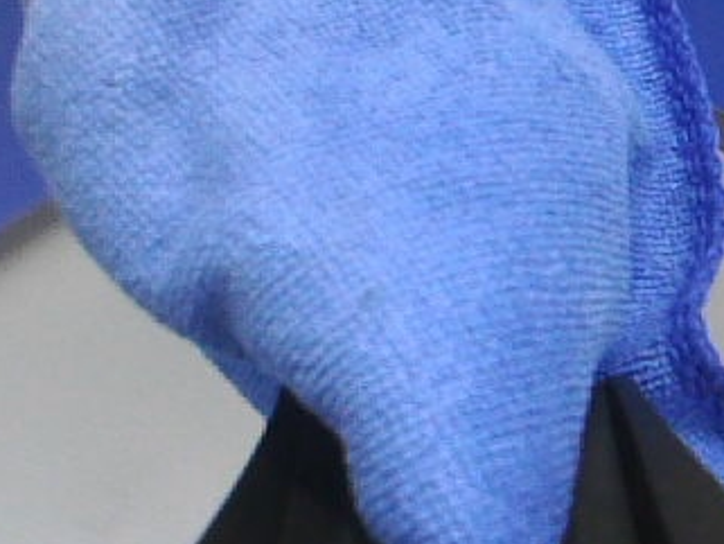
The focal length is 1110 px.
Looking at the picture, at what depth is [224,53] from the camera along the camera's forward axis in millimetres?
110

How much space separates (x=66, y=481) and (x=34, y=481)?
0.030 meters

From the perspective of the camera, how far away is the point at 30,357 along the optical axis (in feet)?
4.107

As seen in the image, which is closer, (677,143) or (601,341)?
(601,341)

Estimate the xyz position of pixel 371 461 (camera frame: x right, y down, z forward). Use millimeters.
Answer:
(1, 15, 90)

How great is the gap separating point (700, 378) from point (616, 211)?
0.027 m

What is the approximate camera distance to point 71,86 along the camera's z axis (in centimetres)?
11.2

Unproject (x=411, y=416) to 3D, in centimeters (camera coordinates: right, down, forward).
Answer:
(0.4, 1.1, 9.1)

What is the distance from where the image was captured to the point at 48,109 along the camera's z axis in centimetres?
11.4

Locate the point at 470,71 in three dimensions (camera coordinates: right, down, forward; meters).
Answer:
(0.011, -0.020, 0.109)

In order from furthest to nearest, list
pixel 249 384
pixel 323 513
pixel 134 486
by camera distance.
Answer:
pixel 134 486, pixel 249 384, pixel 323 513

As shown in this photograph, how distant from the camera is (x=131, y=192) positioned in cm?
11.1

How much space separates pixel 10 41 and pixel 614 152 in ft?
3.543

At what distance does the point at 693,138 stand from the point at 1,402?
117.5 centimetres

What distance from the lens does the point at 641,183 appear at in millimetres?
126

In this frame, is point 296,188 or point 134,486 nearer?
point 296,188

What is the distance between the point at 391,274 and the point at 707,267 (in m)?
0.048

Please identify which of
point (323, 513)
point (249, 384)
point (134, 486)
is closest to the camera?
point (323, 513)

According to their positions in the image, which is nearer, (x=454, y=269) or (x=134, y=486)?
(x=454, y=269)

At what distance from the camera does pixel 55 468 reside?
1184mm

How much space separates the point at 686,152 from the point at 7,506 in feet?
3.687

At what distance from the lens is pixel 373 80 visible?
0.108m

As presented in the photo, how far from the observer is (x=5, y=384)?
123.2 cm
